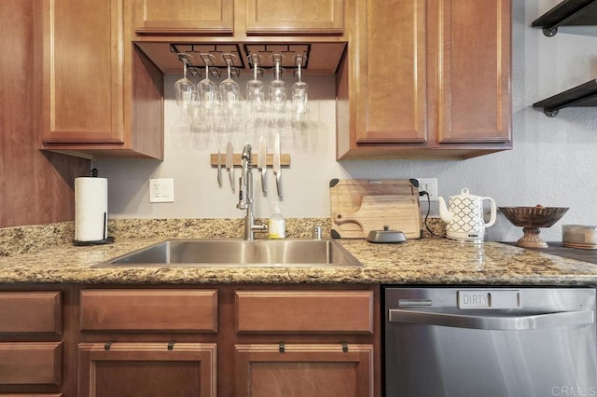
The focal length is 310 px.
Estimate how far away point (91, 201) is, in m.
1.414
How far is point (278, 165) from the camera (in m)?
1.523
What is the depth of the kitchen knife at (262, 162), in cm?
153.3
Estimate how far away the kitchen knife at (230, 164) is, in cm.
157.2
